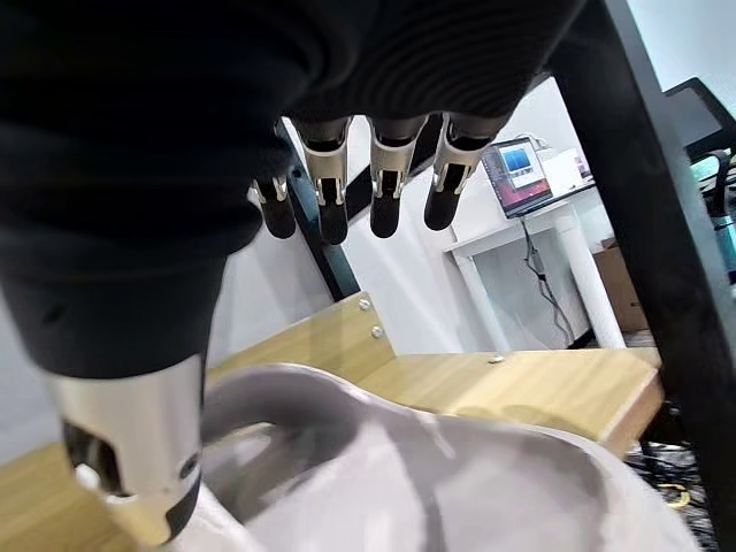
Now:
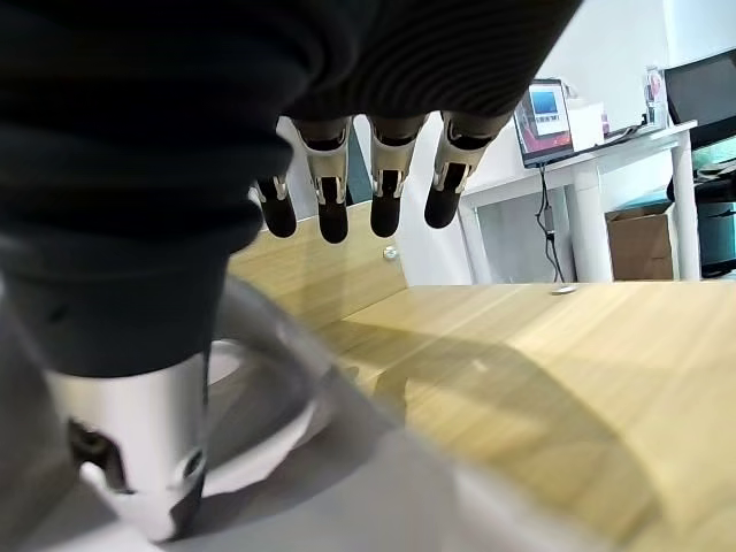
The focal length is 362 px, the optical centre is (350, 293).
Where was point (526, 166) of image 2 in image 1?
[508, 217]
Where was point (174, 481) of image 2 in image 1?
on the gripper
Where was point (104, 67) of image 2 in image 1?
on the gripper
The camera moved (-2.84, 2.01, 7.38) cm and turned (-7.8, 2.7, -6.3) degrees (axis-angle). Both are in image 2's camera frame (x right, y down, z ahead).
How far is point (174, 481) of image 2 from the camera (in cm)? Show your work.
In image 1: it moves with the camera, so can't triangulate
Depth by eye ≈ 7.0 cm
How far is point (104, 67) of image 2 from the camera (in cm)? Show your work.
In image 1: it moves with the camera, so can't triangulate
Depth by eye ≈ 4.0 cm
